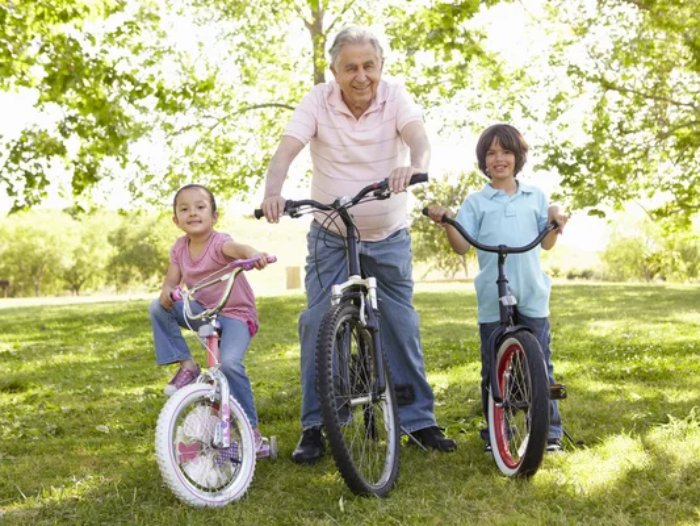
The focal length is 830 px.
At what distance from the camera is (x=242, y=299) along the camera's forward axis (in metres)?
4.56

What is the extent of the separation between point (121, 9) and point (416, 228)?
36.3 meters

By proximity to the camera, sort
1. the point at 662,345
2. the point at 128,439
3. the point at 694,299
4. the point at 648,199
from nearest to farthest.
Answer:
the point at 128,439, the point at 662,345, the point at 694,299, the point at 648,199

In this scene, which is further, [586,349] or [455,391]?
[586,349]

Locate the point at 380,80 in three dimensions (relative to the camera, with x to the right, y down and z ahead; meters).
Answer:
(0.17, -1.01, 4.57)

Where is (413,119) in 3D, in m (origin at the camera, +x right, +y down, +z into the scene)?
(0.35, -0.79, 4.56)

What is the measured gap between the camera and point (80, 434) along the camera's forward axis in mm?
6089

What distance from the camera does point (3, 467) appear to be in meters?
5.03

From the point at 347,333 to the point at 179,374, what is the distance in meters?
1.03

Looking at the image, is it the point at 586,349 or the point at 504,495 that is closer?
the point at 504,495

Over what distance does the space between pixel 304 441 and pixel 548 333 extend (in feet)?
5.01

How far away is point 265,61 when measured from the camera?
2250cm

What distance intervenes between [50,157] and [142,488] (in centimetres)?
1037

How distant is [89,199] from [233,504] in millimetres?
12386

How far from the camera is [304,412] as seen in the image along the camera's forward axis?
491cm

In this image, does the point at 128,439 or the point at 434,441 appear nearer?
the point at 434,441

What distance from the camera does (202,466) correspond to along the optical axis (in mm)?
4072

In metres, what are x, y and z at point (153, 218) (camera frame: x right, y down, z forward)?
(-19.01, -4.25, 79.89)

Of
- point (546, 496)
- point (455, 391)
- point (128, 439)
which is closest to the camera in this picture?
point (546, 496)

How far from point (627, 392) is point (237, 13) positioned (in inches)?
725

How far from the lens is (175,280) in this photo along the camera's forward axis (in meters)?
4.66

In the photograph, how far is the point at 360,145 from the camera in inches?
182

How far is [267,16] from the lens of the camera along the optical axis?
2259 centimetres
